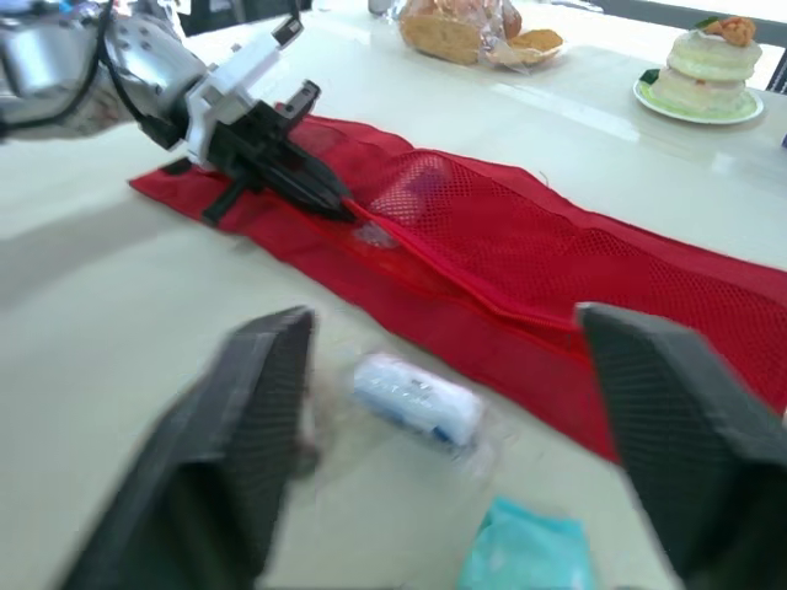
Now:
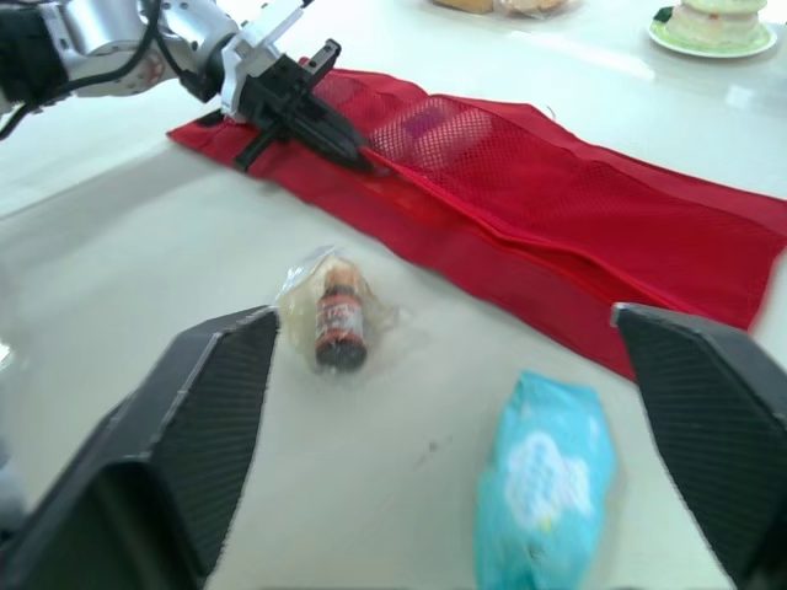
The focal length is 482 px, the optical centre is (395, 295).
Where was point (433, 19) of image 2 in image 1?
[415, 67]
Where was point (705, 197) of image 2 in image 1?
[711, 271]
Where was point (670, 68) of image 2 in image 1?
[657, 131]
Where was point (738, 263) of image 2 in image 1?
[756, 349]
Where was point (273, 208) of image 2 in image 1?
[244, 270]
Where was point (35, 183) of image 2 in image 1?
out of view
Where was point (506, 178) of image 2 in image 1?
[500, 244]
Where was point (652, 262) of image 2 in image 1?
hidden
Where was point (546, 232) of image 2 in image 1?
[548, 308]
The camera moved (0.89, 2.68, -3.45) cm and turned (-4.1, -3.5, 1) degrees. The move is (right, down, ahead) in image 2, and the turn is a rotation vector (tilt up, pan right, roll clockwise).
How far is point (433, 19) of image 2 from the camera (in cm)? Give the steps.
In image 1: (415, 67)
Lens distortion: small
Corrected for the turn = (415, 67) rotated by (4.1, 3.5, -1) degrees = (441, 22)
Disparity in x = 441 - 433 = 8 px, too small to triangulate
Depth ~ 60.5 cm
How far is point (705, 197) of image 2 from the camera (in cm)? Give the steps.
In image 1: (711, 271)
Lens distortion: small
Corrected for the turn = (711, 271) rotated by (4.1, 3.5, -1) degrees = (756, 228)
Disparity in x = 756 - 705 = 51 px
Pixels from centre = 756 - 395 = 361 px
Depth = (focal length * move right - pixels from centre * move ahead) / disparity = (482 * 0.89 - 361 * (-3.45)) / 51 = (428.98 - (-1245.45)) / 51 = 1674.43 / 51 = 32.8 cm
